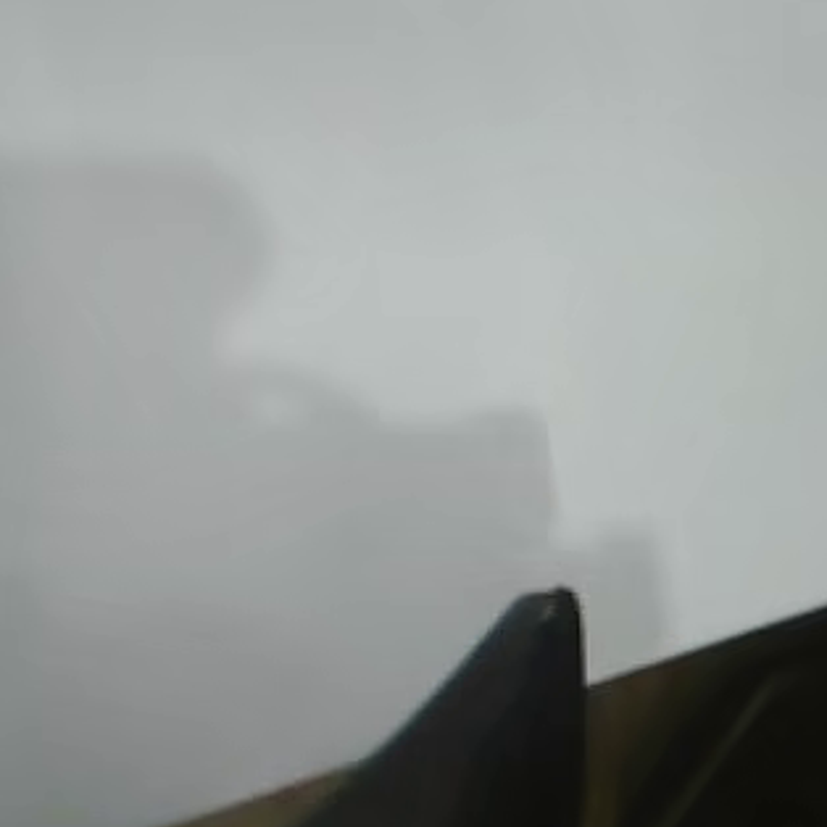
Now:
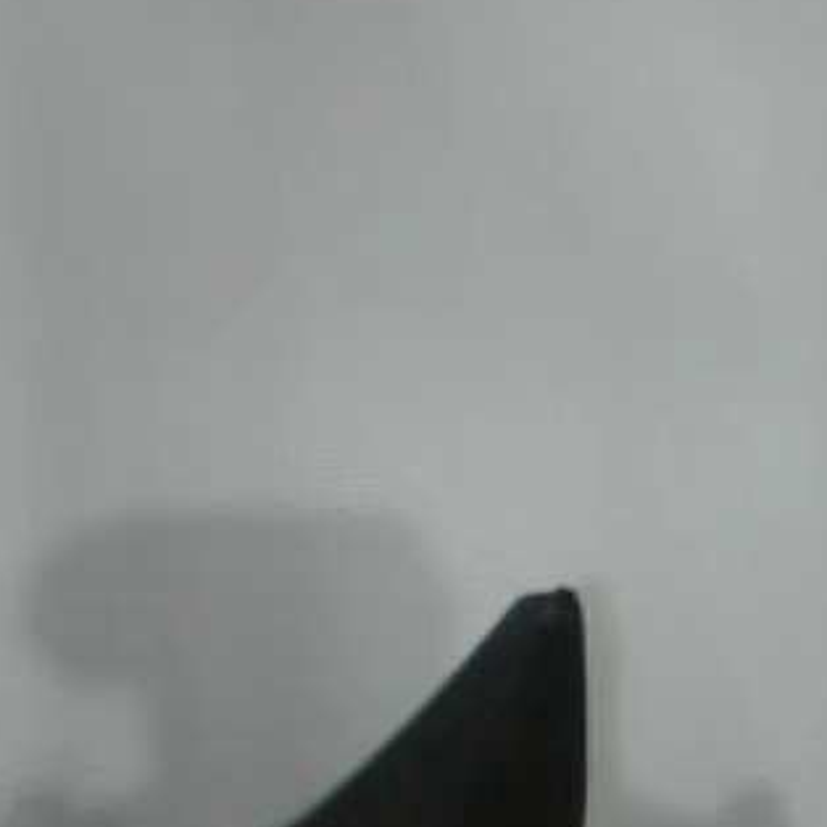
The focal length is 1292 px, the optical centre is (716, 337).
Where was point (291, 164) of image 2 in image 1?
out of view
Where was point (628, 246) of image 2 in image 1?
out of view
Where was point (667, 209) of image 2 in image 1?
out of view
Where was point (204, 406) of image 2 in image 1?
out of view
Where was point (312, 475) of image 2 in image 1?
out of view
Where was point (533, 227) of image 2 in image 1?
out of view
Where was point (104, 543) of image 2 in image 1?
out of view
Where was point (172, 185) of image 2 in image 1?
out of view
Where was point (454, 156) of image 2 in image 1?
out of view
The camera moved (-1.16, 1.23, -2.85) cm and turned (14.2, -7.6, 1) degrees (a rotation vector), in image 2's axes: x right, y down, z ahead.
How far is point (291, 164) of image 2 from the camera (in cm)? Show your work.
Same point in image 1: out of view, so can't triangulate
Depth by eye: about 31.8 cm
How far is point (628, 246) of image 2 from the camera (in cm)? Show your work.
Same point in image 1: out of view, so can't triangulate
Depth by eye: about 30.6 cm
